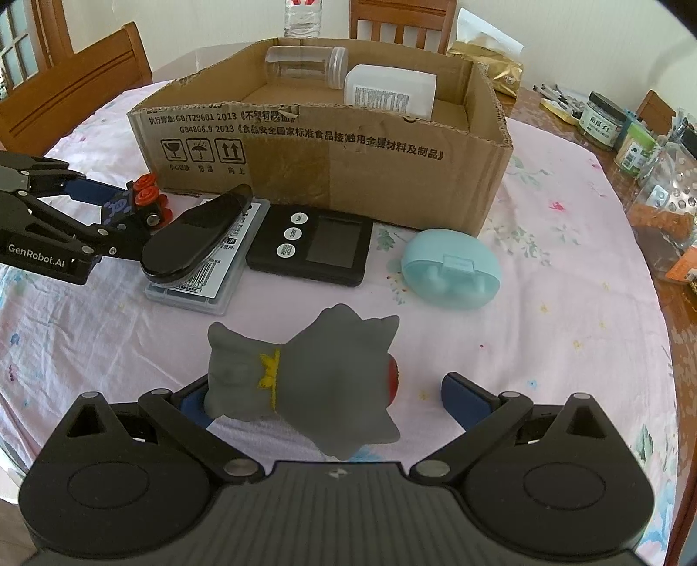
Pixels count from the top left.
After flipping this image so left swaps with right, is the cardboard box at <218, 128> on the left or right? right
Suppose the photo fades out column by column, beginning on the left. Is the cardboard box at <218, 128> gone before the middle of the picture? yes
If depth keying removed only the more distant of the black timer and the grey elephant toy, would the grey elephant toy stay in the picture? yes
